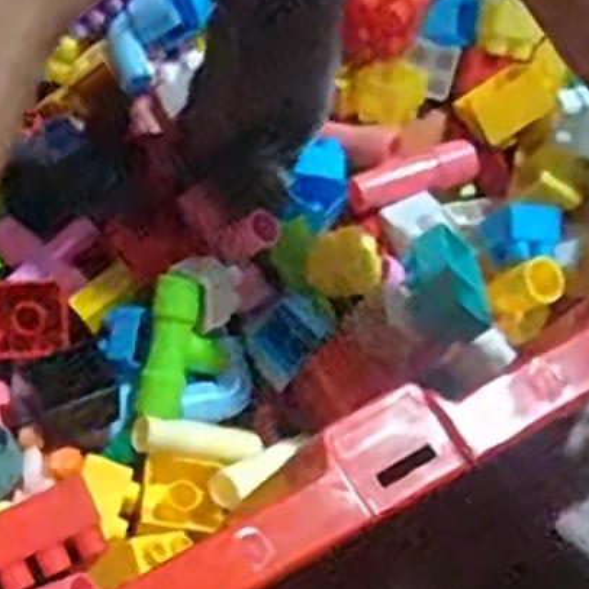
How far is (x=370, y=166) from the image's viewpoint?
0.47 metres

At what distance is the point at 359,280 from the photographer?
43.2 cm

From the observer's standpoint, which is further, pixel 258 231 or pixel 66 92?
pixel 66 92

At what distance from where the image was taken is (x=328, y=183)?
461mm

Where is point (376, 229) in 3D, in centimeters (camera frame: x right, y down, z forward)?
(3.5, -2.7, 46.4)

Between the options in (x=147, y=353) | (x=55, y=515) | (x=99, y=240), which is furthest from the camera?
(x=99, y=240)

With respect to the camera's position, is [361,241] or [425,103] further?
[425,103]

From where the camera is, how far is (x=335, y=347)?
431 millimetres

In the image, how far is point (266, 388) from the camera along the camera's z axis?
0.44 m

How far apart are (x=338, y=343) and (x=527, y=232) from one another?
0.297 ft

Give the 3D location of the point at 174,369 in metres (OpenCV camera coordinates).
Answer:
(-0.048, 0.030, 0.414)

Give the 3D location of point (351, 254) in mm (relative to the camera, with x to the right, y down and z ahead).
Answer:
(23, -16, 434)

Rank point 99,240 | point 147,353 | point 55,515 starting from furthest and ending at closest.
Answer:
point 99,240, point 147,353, point 55,515

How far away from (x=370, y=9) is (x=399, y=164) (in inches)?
2.67

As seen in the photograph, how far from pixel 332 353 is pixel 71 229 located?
128mm

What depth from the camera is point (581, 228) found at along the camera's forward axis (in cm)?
45.4

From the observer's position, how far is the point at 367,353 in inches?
16.76

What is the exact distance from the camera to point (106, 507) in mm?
394

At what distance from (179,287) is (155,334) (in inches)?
0.82

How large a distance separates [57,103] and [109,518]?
0.673 feet

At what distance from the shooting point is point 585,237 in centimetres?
45.3

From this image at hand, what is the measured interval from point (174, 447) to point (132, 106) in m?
0.17
